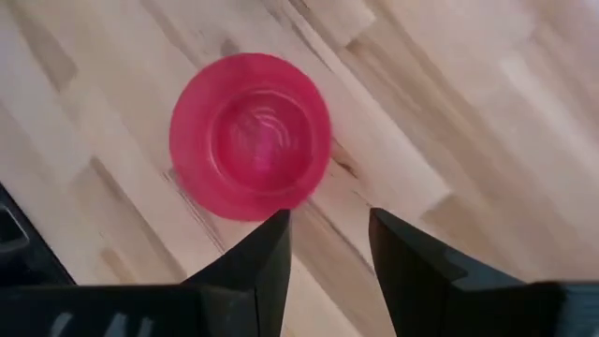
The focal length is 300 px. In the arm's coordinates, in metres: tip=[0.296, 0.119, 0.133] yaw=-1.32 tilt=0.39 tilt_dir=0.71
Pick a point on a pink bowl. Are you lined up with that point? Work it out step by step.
Pink bowl: at (250, 136)
Going straight down, the gripper lands at: (348, 189)
Gap right in the image ≈ -0.082 m
Gap up in the image ≈ 0.044 m
Image right, in the arm's axes = (cos(yaw), sin(yaw)) = (cos(-1.32), sin(-1.32)) = (0.248, -0.969)
Image up, in the arm's axes = (-sin(yaw), cos(yaw)) = (0.969, 0.248)
Move = gap right · image right + gap up · image up = -0.082 · (0.248, -0.969) + 0.044 · (0.969, 0.248) = (0.022, 0.090) m
Target = tip + move = (0.296, 0.119) + (0.022, 0.090) = (0.318, 0.209) m
Length of the move = √(0.022² + 0.090²) = 0.093 m
Lined up (within 0.02 m)? 0.093 ≥ 0.02, so no
